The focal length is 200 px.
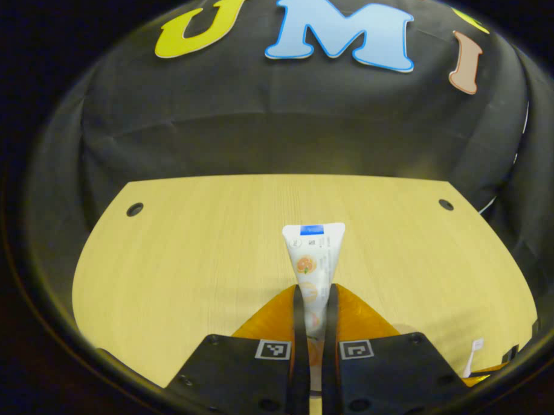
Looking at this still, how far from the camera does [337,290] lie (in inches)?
4.88

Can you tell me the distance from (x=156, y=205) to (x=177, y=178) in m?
0.15

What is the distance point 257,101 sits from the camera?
45.4 cm

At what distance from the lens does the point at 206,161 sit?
57.8 centimetres

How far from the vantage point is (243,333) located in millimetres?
78

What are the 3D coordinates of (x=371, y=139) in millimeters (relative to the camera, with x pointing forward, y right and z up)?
(487, 274, 235)

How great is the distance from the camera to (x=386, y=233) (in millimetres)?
361

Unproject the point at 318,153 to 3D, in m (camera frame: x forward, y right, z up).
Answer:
(0.545, 0.120, 0.185)

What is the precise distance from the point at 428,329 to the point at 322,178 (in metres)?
0.51

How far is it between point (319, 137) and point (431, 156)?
0.41 meters

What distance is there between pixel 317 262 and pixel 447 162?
0.73 meters

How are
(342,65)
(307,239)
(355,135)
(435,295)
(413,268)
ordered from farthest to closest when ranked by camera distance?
(355,135)
(342,65)
(413,268)
(435,295)
(307,239)

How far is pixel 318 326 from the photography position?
104mm

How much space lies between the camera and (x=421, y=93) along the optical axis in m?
0.34

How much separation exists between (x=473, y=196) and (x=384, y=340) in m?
0.87

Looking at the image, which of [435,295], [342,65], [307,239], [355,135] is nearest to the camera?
[307,239]

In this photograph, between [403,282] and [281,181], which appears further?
[281,181]

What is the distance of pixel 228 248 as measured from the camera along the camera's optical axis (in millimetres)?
352

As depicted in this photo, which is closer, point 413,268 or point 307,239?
point 307,239

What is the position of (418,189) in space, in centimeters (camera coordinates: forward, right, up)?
(49.6, 45.4, 6.8)

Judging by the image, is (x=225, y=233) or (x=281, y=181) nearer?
(x=225, y=233)

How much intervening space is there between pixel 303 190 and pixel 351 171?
0.640ft

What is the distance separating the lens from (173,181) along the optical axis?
1.866ft
